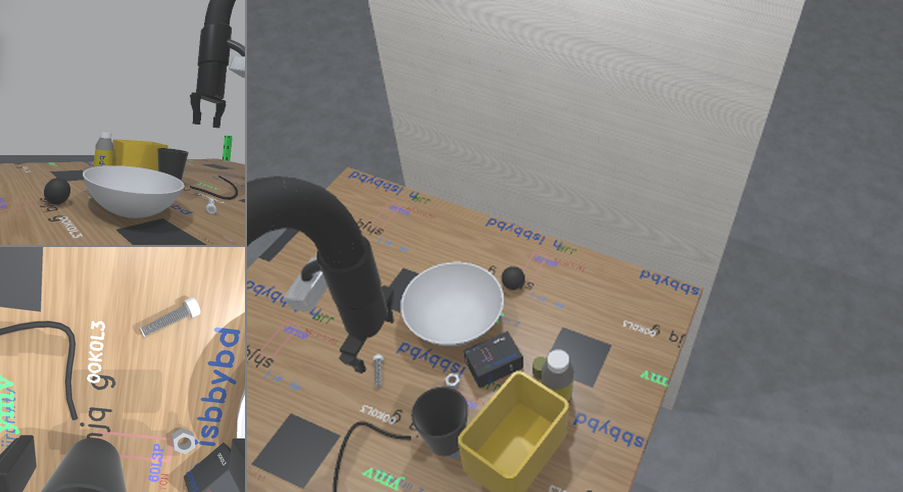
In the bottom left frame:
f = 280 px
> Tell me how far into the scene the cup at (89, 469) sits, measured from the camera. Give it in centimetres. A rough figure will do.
20 centimetres
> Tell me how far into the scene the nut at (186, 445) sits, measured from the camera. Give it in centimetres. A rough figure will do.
26 centimetres
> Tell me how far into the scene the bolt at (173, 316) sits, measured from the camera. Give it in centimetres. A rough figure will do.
22 centimetres
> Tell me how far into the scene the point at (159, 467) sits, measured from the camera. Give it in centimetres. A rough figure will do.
27 centimetres
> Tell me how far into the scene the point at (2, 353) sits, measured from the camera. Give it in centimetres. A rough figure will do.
25 centimetres
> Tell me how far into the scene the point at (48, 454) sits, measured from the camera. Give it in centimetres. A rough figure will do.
27 centimetres
